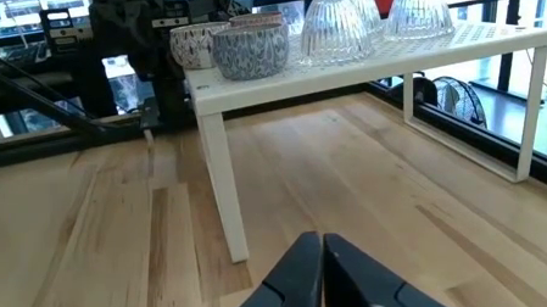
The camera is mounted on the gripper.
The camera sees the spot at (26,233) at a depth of 46cm.
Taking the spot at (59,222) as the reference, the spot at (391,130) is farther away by 11cm.
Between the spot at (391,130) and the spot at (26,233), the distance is 49cm.
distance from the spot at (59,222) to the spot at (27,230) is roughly 3cm
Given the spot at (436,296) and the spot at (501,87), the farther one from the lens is the spot at (501,87).
